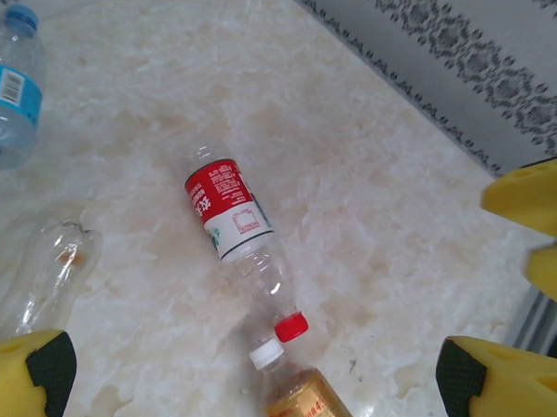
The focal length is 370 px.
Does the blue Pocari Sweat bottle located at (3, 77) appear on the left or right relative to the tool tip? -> Confirmed: left.
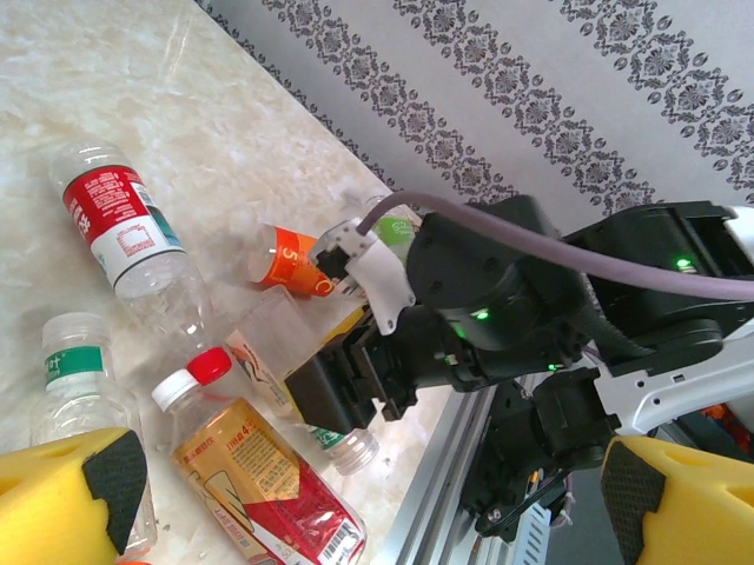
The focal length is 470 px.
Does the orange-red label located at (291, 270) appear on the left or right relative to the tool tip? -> Confirmed: left.
